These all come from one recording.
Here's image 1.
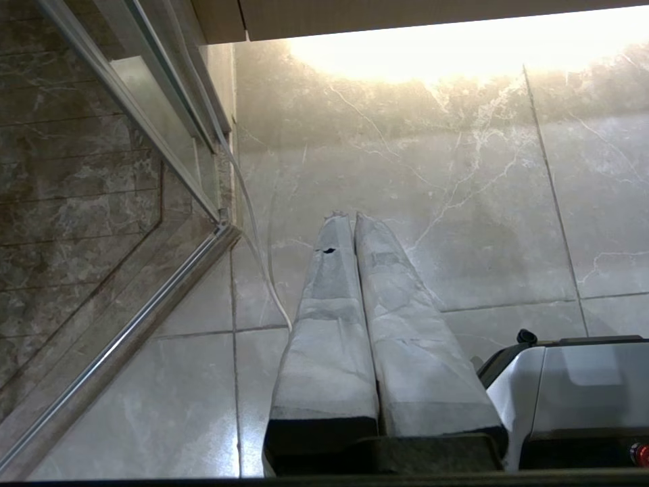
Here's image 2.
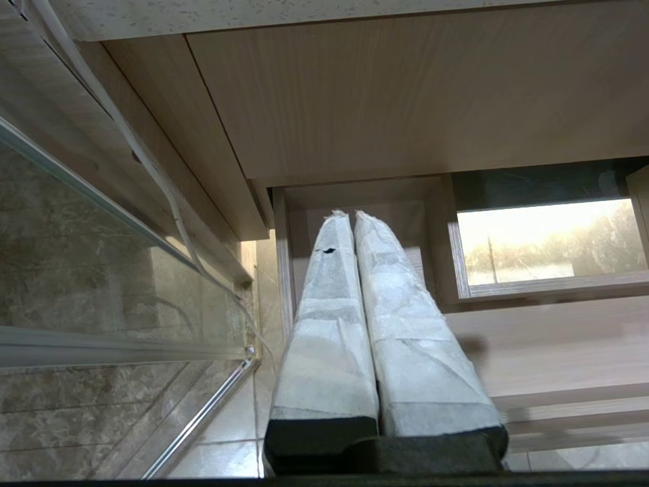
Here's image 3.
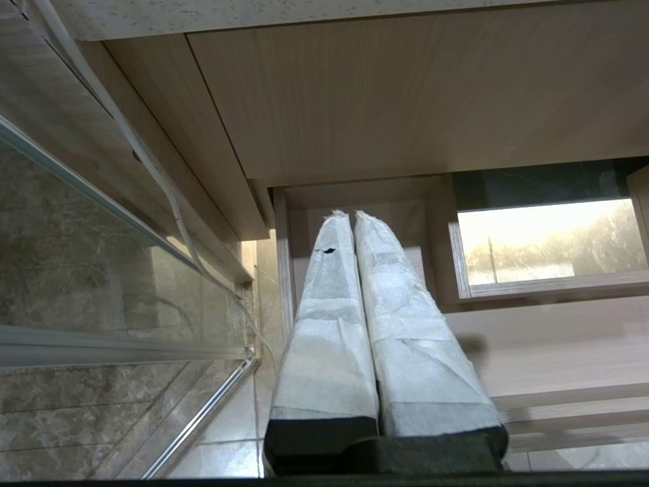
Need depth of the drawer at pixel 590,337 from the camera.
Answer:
Depth: 0.759m.
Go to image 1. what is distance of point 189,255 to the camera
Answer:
Approximately 0.729m.
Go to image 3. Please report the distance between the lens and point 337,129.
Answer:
It's about 0.452m away.
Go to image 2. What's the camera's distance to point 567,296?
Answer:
Roughly 0.773m from the viewpoint.
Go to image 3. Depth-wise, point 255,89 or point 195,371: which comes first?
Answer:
That's point 255,89.
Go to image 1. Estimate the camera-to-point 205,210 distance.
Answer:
Somewhere near 0.672m.
